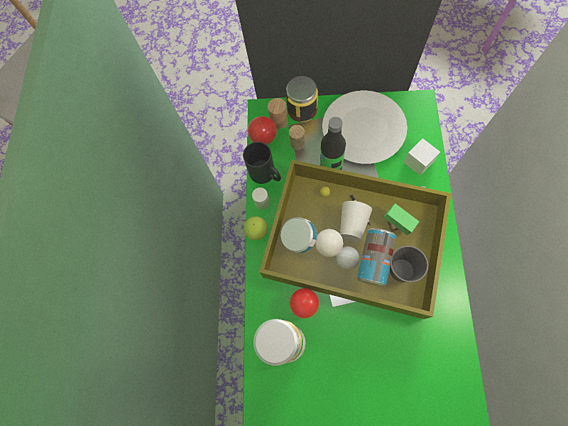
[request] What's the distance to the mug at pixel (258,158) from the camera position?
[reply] around 109.1 cm
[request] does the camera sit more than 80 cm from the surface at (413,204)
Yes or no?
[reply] yes
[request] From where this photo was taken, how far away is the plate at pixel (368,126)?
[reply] around 111.4 cm
